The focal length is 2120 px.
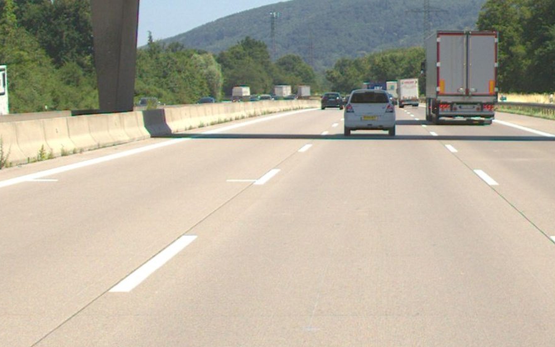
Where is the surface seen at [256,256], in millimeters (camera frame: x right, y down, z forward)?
(-193, 743, 19129)

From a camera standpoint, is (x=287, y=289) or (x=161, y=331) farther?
(x=287, y=289)

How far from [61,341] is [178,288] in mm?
3237

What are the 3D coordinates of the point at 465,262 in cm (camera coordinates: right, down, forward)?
(164, 77, 1845)

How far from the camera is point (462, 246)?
66.2 feet

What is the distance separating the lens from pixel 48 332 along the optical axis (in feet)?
43.9

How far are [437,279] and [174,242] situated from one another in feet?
14.8

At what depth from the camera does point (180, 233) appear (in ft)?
72.1

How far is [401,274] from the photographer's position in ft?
56.6

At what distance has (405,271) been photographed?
58.0 ft

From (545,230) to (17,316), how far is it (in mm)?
9450

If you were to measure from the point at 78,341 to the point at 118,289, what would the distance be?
3.34 m

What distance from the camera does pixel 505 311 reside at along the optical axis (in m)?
14.5

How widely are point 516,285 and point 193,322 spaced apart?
11.0ft

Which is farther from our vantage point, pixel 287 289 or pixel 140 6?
pixel 140 6

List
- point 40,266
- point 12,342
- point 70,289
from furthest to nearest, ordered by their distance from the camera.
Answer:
1. point 40,266
2. point 70,289
3. point 12,342

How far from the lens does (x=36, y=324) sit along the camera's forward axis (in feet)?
45.4

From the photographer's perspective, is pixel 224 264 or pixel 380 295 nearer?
pixel 380 295

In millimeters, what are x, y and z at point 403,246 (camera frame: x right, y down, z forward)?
(1190, 690, 20100)

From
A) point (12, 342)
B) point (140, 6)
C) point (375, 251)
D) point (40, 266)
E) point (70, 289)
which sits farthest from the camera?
point (140, 6)

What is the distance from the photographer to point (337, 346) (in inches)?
497

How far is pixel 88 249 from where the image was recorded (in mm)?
19830

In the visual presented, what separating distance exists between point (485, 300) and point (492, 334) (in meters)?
2.11
